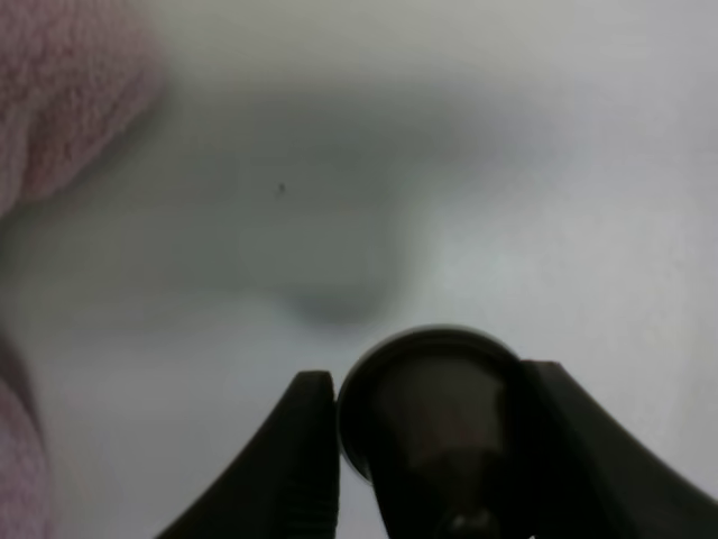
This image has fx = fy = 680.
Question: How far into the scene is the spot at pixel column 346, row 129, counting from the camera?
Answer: The camera is 15.9 cm from the spot at pixel column 346, row 129.

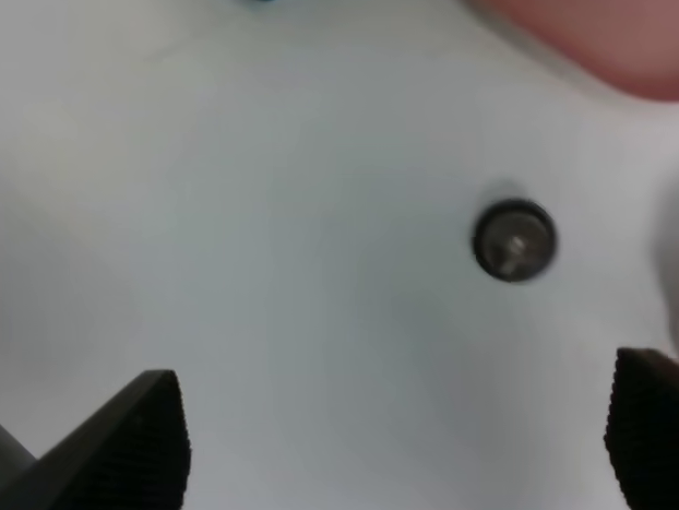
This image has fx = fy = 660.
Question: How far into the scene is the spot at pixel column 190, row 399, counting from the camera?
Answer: The camera is 31.2 cm from the spot at pixel column 190, row 399.

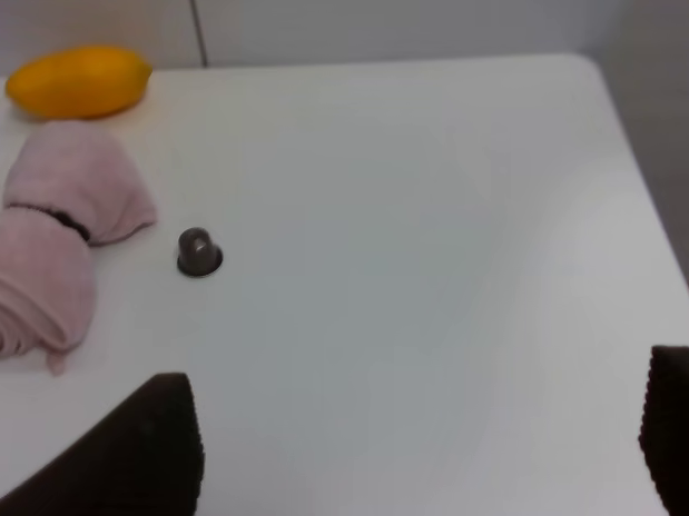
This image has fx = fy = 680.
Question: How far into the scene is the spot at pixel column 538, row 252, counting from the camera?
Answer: The camera is 37.9 cm from the spot at pixel column 538, row 252.

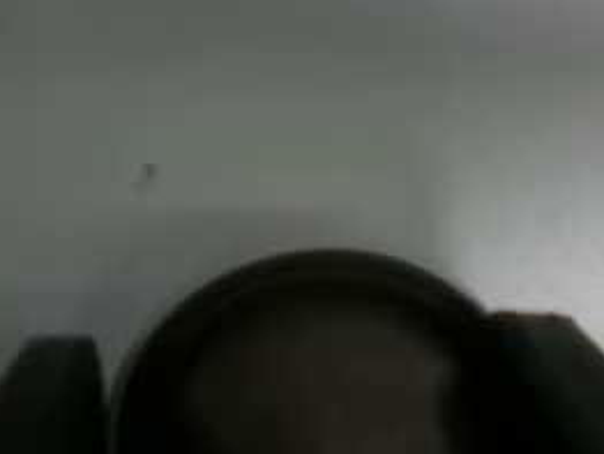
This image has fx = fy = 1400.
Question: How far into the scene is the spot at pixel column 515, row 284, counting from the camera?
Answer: The camera is 14.3 cm from the spot at pixel column 515, row 284.

